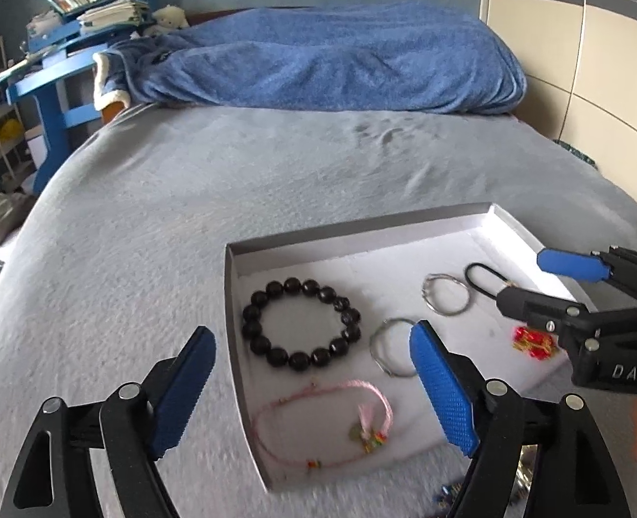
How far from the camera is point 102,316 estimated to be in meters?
0.210

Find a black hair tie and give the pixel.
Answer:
[485,277]

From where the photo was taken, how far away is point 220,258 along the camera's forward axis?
0.907 feet

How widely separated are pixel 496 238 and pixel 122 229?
1.421 ft

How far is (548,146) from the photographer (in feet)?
2.095

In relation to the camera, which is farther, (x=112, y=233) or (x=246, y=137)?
(x=246, y=137)

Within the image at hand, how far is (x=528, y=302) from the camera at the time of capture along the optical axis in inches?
5.02

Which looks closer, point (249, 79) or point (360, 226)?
point (360, 226)

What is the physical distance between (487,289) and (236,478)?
253 mm

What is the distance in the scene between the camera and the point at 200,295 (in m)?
0.240

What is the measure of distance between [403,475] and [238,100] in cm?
84.9

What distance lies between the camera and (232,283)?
0.713 feet

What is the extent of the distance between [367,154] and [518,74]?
30.83 inches

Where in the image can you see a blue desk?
(50, 90)

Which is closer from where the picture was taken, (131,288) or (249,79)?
(131,288)

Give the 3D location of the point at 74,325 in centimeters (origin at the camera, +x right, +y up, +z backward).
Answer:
(-21.4, -6.1, -19.6)

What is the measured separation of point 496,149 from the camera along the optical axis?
55.9 centimetres

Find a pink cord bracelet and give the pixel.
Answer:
(329, 422)

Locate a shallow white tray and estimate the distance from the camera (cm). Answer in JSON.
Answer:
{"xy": [363, 240], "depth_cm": 27.5}

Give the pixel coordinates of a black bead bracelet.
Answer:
[300, 330]

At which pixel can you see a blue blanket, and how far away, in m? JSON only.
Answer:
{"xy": [324, 59], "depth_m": 0.705}

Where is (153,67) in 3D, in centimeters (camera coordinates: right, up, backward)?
(-46.9, 54.1, -63.6)

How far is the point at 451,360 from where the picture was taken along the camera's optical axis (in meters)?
0.085
